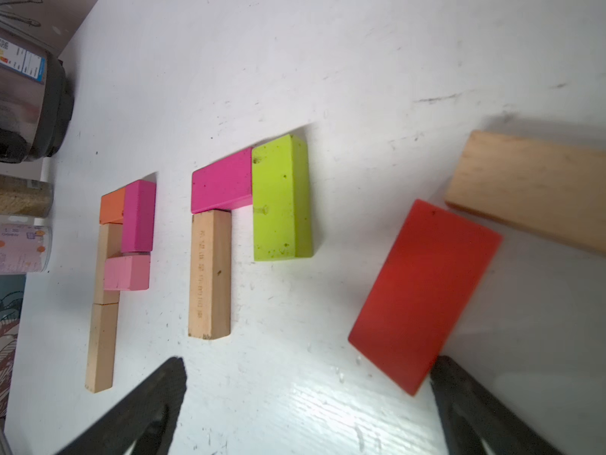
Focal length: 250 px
Judging by eye, pixel (274, 38) is 16.9 centimetres from the camera.
Measured from the camera, the red block near (424, 291) is 9.0 centimetres away.
The difference in camera distance, pixel (22, 67) minus the loose bar near (560, 200), is 31.3 centimetres.
Pixel (313, 222) is farther from the camera than pixel (553, 267) by 5.6 centimetres.
